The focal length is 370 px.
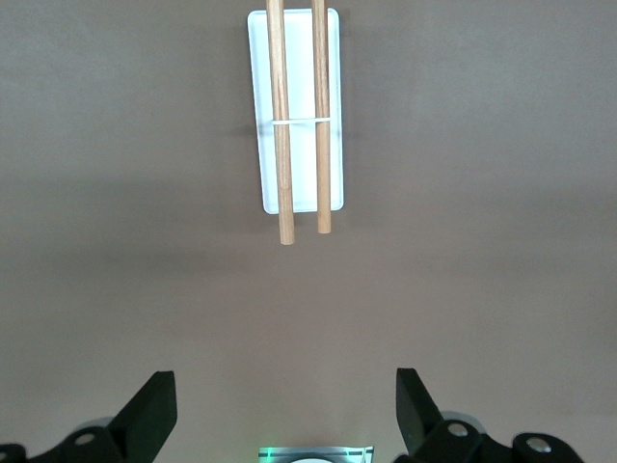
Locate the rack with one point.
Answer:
(294,124)

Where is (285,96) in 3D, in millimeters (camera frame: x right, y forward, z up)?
(-23, 336, 125)

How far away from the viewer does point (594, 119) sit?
48.1cm

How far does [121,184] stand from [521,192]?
1.733 feet

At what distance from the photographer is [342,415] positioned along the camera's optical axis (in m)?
0.596

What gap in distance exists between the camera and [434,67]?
0.454 metres

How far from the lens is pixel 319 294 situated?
53.3cm

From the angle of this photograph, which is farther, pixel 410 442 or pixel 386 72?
pixel 386 72

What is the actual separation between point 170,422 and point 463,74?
0.481 metres

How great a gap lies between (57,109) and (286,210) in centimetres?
31.9

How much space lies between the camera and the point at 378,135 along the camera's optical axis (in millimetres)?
474

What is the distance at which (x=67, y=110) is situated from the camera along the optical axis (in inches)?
17.56

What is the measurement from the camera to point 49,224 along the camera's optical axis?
48.3 centimetres

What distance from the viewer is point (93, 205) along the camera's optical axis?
0.480 metres

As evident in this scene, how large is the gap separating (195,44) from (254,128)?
116 mm

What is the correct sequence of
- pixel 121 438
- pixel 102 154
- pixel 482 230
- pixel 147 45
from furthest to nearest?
pixel 482 230 > pixel 102 154 > pixel 147 45 > pixel 121 438

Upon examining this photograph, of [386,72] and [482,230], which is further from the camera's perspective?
[482,230]

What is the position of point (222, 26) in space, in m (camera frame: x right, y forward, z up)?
(-0.104, 0.430, 0.243)
